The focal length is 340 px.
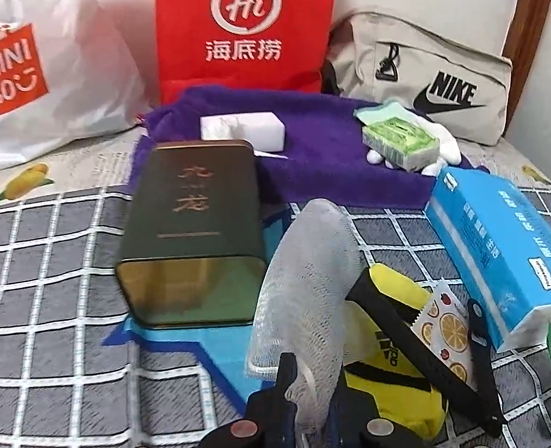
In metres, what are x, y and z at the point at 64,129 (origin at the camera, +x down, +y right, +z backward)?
(-0.122, -0.250, -0.331)

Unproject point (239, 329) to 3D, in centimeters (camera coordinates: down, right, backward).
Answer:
(6.3, -2.3, -19.3)

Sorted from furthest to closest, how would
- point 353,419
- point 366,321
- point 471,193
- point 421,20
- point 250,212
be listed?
point 421,20 > point 471,193 > point 250,212 > point 366,321 > point 353,419

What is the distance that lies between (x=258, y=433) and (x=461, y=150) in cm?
50.0

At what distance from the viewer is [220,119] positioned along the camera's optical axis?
13.12 inches

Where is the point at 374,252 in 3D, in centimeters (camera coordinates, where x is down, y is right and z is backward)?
(2.1, 7.6, -24.9)

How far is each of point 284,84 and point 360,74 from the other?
0.374 ft

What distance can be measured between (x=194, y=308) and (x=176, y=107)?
0.261 metres

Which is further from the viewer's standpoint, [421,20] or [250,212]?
[421,20]

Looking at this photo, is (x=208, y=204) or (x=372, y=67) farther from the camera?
(x=372, y=67)

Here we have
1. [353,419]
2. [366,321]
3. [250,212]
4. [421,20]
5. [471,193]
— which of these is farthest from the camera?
[421,20]

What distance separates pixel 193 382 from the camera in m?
0.163

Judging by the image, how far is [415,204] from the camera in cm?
29.5

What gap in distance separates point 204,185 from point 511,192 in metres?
0.250

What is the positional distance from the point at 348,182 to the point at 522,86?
666 mm

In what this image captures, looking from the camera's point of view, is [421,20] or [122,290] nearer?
[122,290]

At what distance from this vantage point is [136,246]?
0.515 ft

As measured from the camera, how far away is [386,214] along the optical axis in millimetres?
291

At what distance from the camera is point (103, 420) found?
137mm

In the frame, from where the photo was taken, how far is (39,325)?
0.178 metres

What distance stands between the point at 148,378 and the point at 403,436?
145 mm

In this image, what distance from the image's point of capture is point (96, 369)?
6.36 inches

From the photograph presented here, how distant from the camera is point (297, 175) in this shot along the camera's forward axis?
0.891 feet
